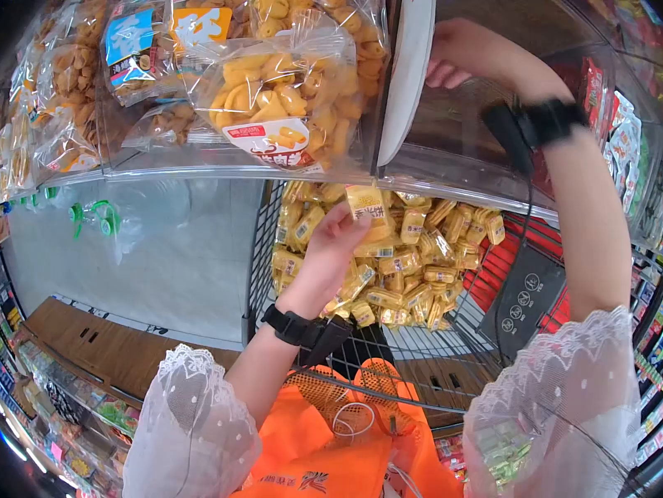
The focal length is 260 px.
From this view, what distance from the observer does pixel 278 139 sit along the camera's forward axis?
0.142 metres

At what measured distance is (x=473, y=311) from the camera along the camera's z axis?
0.607 metres

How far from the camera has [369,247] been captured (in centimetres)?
47.0

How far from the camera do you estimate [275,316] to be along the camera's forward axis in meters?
0.276

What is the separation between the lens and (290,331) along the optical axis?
0.897 ft

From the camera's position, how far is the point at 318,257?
0.284 m

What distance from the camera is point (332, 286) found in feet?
0.965

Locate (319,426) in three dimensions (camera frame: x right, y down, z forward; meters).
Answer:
(-0.021, 0.262, 0.310)

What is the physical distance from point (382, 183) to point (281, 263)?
324 millimetres

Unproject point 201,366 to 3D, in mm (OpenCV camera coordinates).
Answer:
(-128, 114, 206)

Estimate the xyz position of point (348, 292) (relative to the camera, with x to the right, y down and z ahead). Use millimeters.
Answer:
(32, 84, 490)

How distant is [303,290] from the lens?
28.3 centimetres

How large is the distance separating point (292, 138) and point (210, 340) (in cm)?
155.6

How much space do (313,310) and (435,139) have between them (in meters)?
0.320

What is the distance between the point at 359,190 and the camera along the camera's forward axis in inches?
10.93
